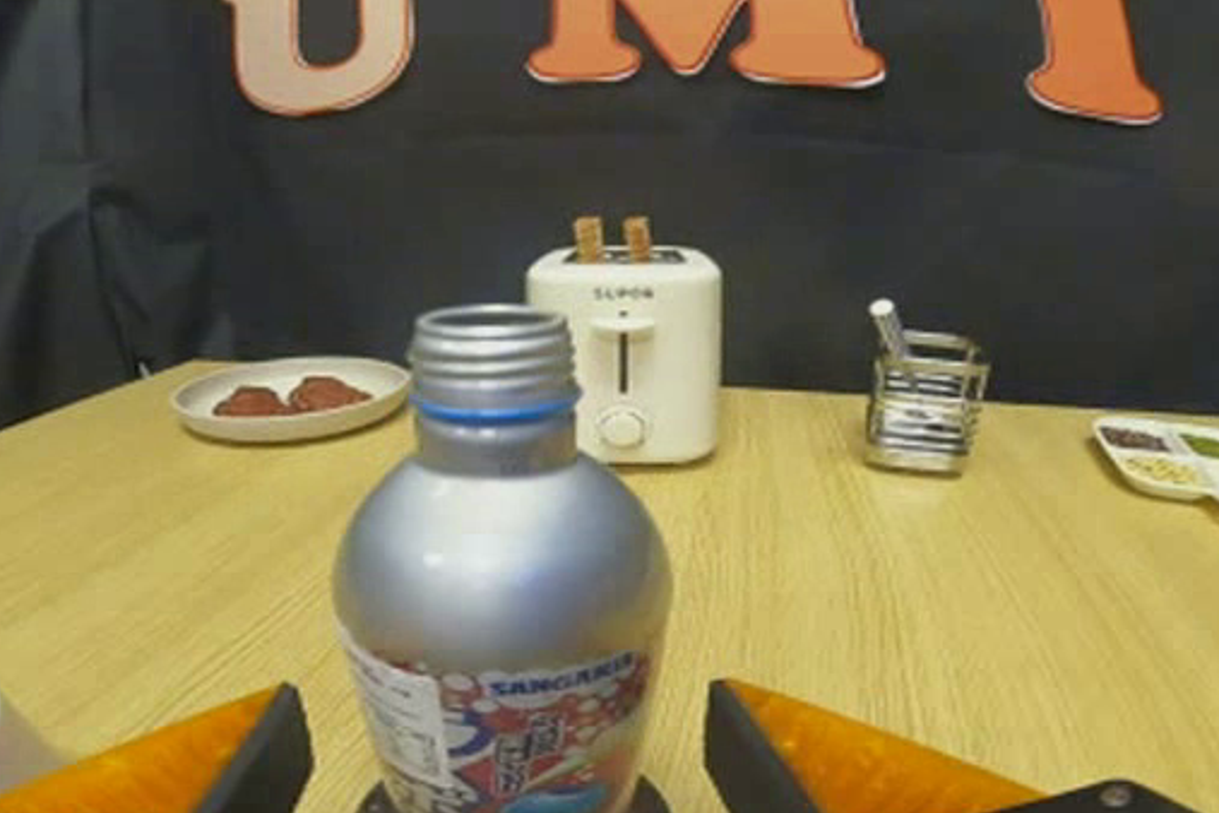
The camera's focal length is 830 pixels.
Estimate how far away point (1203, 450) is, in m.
0.40
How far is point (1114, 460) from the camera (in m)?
0.40
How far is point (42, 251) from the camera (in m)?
0.99
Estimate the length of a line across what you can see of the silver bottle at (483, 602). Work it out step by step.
Real size ≈ 5.4 cm
Endpoints: (335, 602), (669, 602)
Size in the image = 669 − 335 = 334 px
